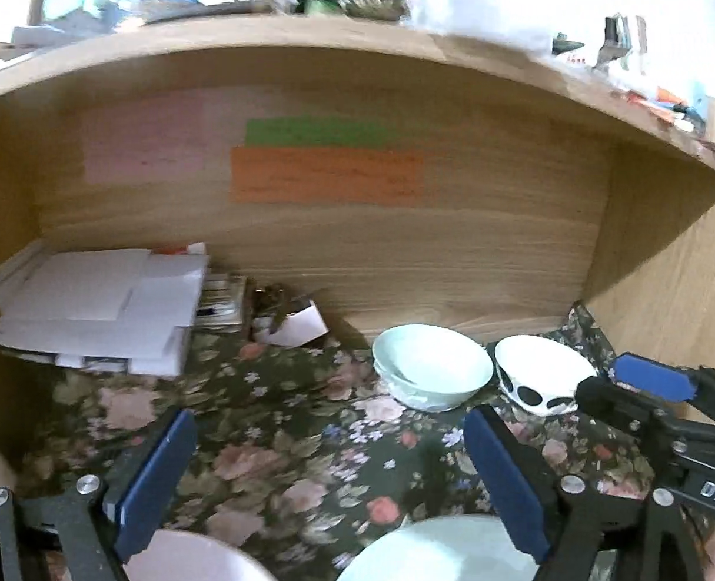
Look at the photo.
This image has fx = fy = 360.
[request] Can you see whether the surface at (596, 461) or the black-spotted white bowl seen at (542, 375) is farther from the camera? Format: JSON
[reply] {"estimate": "black-spotted white bowl seen at (542, 375)"}
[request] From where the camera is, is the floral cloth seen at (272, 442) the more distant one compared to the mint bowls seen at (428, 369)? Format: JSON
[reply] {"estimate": false}
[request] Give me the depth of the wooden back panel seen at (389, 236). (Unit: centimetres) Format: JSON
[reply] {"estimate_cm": 42.2}
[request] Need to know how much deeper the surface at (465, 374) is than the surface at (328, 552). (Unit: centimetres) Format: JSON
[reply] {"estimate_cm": 20.5}
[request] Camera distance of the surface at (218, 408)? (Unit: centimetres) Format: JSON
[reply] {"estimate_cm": 31.6}
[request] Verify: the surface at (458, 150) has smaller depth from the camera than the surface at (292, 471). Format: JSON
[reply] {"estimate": false}
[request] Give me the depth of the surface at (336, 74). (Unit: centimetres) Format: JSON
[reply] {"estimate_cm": 24.9}
